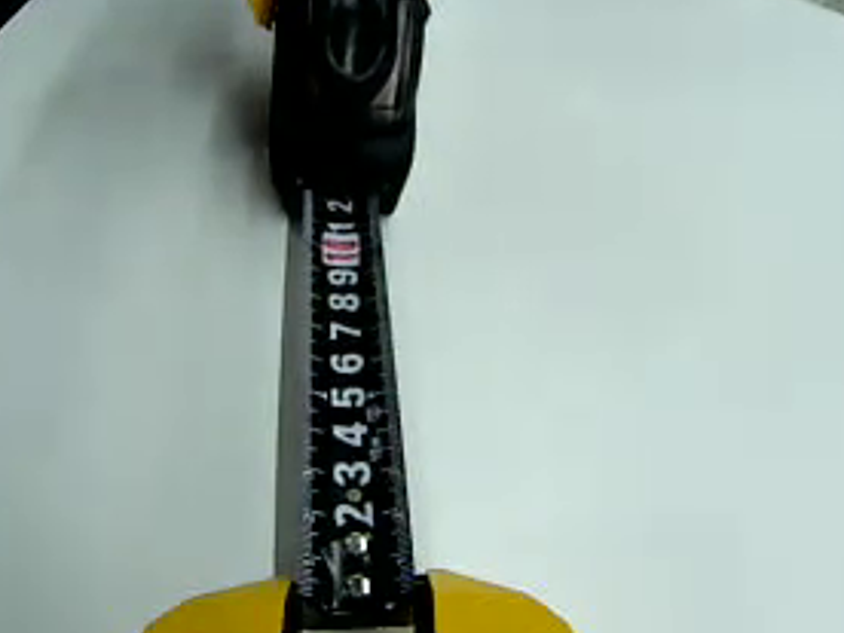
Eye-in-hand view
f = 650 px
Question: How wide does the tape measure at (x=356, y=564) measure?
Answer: About 2.1 cm across.

